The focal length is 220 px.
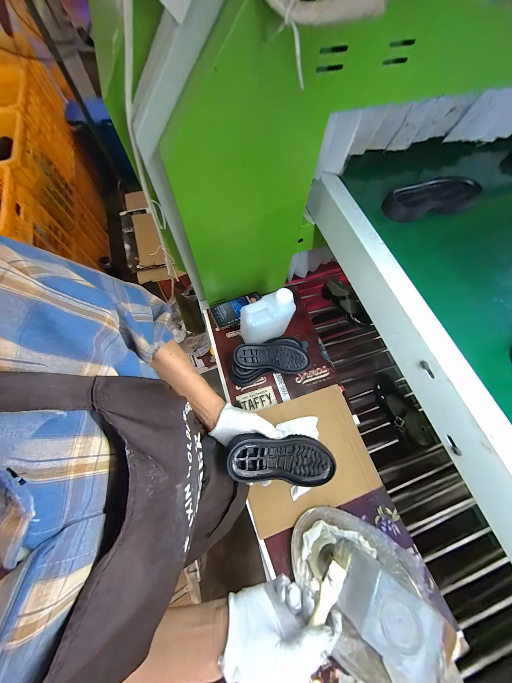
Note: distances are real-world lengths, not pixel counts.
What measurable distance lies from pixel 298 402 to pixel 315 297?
1.328ft

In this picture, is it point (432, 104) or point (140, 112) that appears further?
point (432, 104)

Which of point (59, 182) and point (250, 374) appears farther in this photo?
point (59, 182)

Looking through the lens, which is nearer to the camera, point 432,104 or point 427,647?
point 427,647

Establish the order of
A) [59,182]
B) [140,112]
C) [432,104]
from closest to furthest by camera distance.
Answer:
[140,112], [432,104], [59,182]

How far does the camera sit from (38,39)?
1382mm

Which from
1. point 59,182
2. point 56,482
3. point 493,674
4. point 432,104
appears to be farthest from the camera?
point 59,182

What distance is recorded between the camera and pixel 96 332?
170mm

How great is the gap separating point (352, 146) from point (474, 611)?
1.08 metres

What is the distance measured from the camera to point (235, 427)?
0.36 meters

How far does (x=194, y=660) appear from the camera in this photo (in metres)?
0.24

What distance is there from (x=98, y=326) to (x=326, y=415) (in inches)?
22.80

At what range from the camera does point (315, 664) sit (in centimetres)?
23.3

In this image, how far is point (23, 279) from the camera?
14.1 centimetres

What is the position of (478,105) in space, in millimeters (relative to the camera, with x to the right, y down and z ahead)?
(433, -460, 423)

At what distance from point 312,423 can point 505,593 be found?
0.60m

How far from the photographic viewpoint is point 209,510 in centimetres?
35.4

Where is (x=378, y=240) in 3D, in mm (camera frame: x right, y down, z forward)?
(221, -182, 390)

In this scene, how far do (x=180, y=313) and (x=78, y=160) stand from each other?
6.248 ft

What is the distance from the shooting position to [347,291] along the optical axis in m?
0.71

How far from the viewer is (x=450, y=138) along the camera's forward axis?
18.65 inches

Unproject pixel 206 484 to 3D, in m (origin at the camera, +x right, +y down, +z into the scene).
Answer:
(-0.080, 0.231, 0.350)

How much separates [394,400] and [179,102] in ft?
2.54
